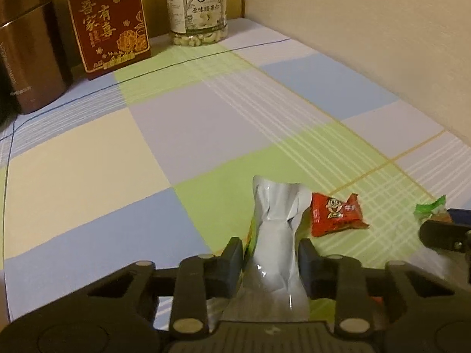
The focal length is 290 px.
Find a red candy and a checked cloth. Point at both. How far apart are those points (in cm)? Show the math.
Red candy: pixel (335, 214), depth ≈ 19.5 cm
Checked cloth: pixel (100, 162), depth ≈ 23.2 cm
Gap in the image plane ≈ 20.7 cm
Depth gap = 23.2 − 19.5 = 3.7 cm
Straight-line distance = √(gap in the image plane² + depth gap²) = √(20.7² + 3.7²) = 21.0 cm
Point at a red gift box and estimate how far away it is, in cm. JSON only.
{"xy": [107, 15], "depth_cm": 29.8}
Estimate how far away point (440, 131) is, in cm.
28.9
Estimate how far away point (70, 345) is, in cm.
4.3
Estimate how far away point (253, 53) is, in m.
0.40
